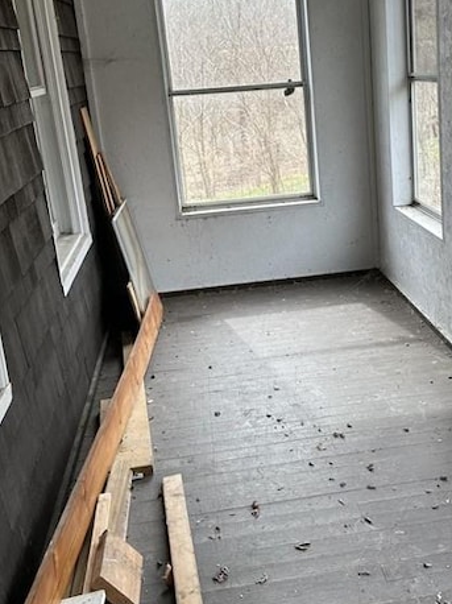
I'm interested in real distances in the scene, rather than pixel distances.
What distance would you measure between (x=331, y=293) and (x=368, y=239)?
590 mm

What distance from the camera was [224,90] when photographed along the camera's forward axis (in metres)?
5.01

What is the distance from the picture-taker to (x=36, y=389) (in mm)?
2740

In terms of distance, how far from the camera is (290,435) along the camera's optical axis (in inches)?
128

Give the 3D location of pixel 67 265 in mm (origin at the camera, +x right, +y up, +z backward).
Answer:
(-771, 186, -3649)

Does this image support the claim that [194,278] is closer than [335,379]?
No

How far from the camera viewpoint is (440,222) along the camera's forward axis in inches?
160

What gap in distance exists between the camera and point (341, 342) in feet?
13.8

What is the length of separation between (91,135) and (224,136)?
0.96m

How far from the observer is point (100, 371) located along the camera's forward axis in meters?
4.16

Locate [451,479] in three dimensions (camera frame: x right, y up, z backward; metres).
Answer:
(0.86, -0.67, -2.76)

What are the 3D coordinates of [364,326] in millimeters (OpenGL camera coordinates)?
(852, -147, -4409)

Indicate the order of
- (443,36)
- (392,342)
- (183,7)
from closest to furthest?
(443,36), (392,342), (183,7)

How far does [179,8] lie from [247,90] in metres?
0.71

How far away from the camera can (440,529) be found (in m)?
2.50

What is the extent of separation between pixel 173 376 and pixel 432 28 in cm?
243

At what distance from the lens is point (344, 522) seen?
8.57 ft

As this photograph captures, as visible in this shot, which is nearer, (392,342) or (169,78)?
(392,342)

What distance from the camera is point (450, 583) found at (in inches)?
88.6

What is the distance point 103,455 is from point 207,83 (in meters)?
2.98

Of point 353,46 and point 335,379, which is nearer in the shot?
point 335,379

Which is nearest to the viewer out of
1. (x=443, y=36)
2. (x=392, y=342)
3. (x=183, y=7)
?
(x=443, y=36)

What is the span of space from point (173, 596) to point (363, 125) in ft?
12.0
